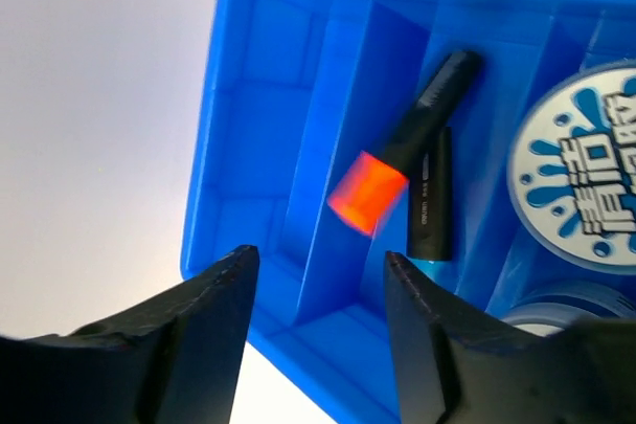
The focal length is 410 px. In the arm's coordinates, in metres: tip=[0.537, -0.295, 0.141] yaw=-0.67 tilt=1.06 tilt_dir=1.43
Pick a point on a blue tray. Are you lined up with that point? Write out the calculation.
Blue tray: at (326, 45)
Going straight down, the gripper lands at: (443, 241)
Offset right in the image ≈ -0.090 m
Offset up in the image ≈ 0.128 m
Image right, in the arm's axes = (cos(yaw), sin(yaw)) = (cos(-0.67), sin(-0.67)) = (0.784, -0.621)
Image up, in the arm's axes = (-sin(yaw), cos(yaw)) = (0.621, 0.784)
Move = offset right × image right + offset up × image up = -0.090 × (0.784, -0.621) + 0.128 × (0.621, 0.784) = (0.009, 0.156) m
Target = tip + move = (0.537, -0.295) + (0.009, 0.156) = (0.546, -0.139) m
Distance to move = √(0.009² + 0.156²) = 0.156 m
Lined up (within 0.02 m)? 0.156 ≥ 0.02, so no
